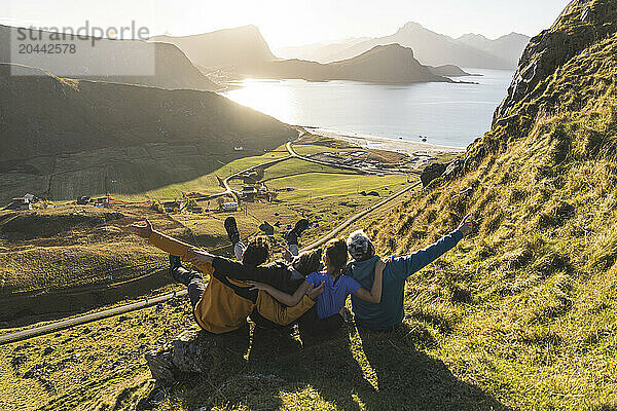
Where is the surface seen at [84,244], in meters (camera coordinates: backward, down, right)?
(-51.62, 5.38, -31.18)

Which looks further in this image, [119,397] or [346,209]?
[346,209]

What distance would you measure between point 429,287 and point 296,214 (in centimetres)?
6256

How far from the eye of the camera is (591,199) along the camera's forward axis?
9.58 m

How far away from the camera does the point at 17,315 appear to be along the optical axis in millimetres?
34844

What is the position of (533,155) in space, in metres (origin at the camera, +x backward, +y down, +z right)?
(-14.23, -1.92, 8.63)

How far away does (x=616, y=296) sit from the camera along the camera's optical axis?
21.6ft

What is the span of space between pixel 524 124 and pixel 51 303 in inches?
1692

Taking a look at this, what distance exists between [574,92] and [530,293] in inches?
592

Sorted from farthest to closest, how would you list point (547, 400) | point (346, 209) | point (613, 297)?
point (346, 209) → point (613, 297) → point (547, 400)

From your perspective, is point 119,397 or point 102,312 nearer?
point 119,397

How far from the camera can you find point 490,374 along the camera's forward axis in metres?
6.18

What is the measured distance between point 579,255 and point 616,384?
148 inches

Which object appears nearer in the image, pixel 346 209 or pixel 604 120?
pixel 604 120

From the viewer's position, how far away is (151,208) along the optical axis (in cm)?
7556

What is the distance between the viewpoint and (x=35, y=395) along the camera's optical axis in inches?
749

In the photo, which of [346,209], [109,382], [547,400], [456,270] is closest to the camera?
[547,400]

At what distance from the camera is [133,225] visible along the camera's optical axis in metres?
7.93

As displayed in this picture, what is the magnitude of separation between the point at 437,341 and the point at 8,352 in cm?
3246

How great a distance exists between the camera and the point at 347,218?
6319 centimetres

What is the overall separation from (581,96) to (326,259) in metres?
17.0

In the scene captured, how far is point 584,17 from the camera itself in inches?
937

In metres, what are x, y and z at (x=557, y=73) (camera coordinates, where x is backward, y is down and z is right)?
(-21.64, -7.72, 14.57)
